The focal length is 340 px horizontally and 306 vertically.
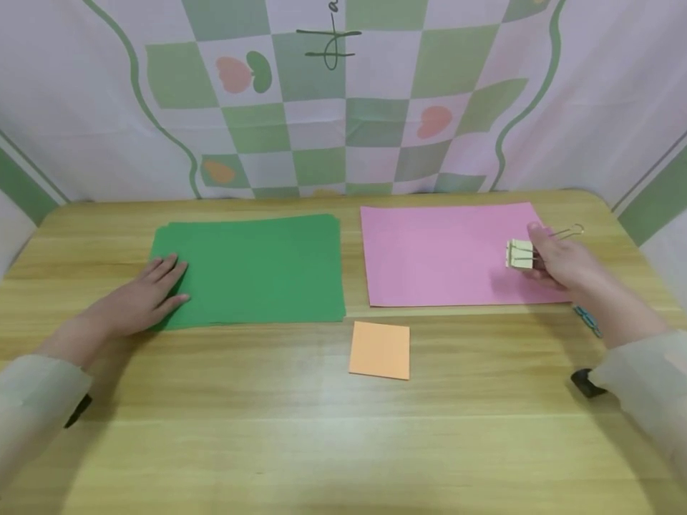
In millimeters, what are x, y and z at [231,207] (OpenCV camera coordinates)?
(-205, -102, 620)

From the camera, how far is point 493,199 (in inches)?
24.66

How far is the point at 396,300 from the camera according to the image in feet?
1.636

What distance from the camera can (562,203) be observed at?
24.56 inches

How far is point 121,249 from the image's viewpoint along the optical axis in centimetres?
55.6

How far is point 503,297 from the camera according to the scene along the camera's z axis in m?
0.502

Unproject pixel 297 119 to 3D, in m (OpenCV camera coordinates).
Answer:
(-0.065, -0.217, 0.481)

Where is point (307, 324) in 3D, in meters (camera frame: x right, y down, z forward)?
(-0.051, 0.103, 0.474)

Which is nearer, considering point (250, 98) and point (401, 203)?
point (250, 98)

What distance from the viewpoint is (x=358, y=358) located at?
1.455ft

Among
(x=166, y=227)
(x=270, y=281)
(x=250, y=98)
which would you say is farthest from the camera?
(x=166, y=227)

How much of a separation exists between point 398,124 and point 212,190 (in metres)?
0.347

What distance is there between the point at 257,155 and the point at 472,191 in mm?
389

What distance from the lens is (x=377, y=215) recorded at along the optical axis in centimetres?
59.2

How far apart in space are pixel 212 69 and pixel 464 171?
16.63 inches

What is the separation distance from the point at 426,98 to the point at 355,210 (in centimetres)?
22.4

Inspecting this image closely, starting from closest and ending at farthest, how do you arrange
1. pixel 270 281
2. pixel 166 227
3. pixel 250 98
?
pixel 250 98 → pixel 270 281 → pixel 166 227

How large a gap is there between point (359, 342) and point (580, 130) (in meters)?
0.473

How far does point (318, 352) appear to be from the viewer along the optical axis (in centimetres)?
45.1

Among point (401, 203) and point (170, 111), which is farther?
point (401, 203)

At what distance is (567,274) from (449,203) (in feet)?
0.874

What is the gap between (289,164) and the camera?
1.829ft

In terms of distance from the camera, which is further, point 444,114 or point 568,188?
point 568,188
